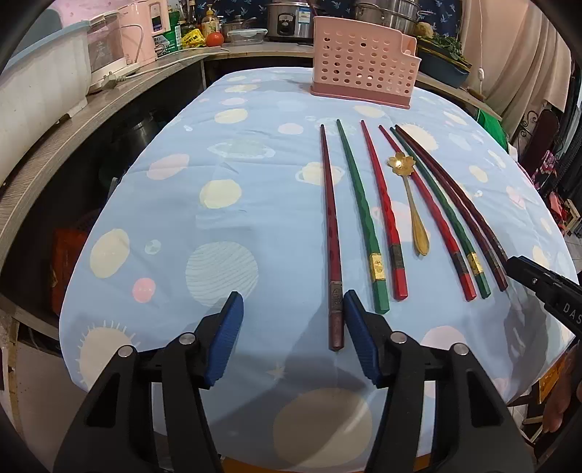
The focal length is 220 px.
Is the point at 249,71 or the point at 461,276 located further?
the point at 249,71

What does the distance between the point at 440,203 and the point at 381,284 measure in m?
0.12

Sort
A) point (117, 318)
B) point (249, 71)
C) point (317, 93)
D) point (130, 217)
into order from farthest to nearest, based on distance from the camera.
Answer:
point (249, 71)
point (317, 93)
point (130, 217)
point (117, 318)

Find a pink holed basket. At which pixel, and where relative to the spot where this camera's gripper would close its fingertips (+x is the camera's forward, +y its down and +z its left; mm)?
(362, 62), offset (131, -309, -112)

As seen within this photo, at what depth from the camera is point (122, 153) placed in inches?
16.07

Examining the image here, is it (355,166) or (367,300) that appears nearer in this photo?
(367,300)

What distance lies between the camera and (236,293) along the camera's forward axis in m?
0.11

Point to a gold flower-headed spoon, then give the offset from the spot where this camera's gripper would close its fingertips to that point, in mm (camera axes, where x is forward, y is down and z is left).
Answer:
[409, 198], offset (47, -68, -105)

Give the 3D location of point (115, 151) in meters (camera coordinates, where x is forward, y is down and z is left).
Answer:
(0.400, -0.211, 0.441)

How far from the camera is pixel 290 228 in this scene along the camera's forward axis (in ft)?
0.51

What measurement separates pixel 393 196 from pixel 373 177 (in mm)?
27

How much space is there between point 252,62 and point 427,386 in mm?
778

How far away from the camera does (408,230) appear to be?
0.16 meters

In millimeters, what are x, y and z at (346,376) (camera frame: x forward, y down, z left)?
(99, 74, -29)

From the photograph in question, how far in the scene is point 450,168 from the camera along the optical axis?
214 millimetres

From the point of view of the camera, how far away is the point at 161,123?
1.641ft

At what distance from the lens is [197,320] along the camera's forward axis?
0.12 metres

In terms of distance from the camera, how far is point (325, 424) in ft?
0.27

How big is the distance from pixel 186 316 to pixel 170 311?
0.01 metres
